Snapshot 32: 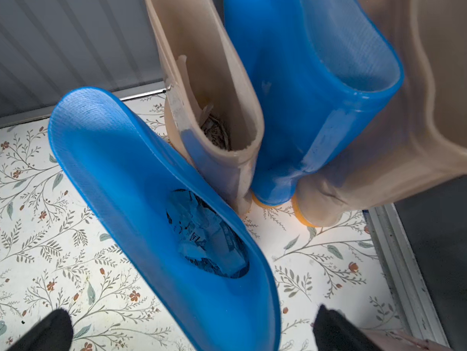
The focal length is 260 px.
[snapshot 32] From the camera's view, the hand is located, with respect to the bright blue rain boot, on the left.
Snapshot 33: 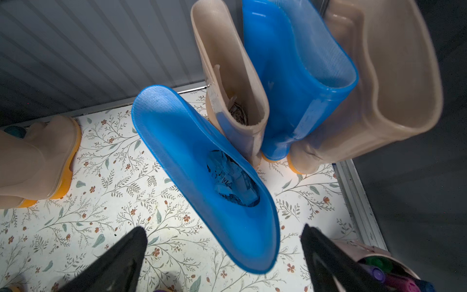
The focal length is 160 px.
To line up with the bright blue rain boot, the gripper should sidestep right.
